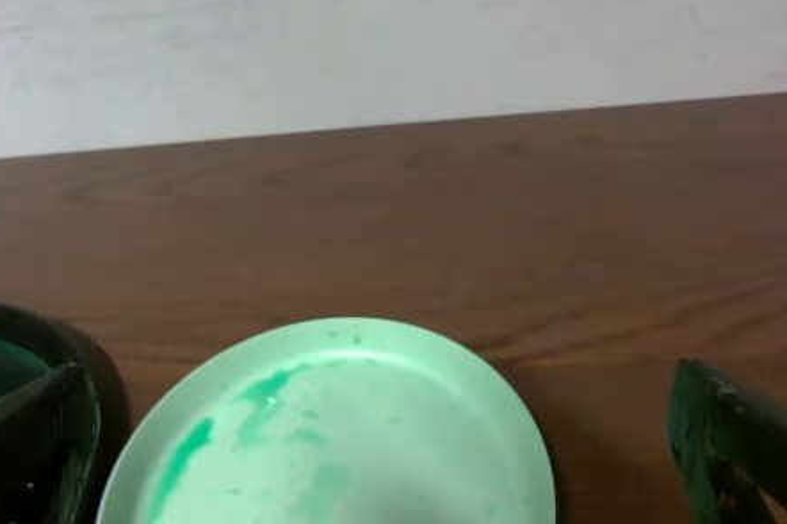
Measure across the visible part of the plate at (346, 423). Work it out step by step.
Real size ~ 18.6 cm
Opposite edges: (143, 421), (533, 421)
Size in the image = 533 - 143 = 390 px
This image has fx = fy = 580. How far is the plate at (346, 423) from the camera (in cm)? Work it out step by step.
Distance = focal length * real size / size in the image = 580 * 18.6 / 390 = 27.7 cm
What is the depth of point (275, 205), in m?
0.501
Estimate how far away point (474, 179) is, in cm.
50.6
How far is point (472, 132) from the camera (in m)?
0.587
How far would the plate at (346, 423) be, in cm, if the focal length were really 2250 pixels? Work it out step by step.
Distance = focal length * real size / size in the image = 2250 * 18.6 / 390 = 107.3 cm
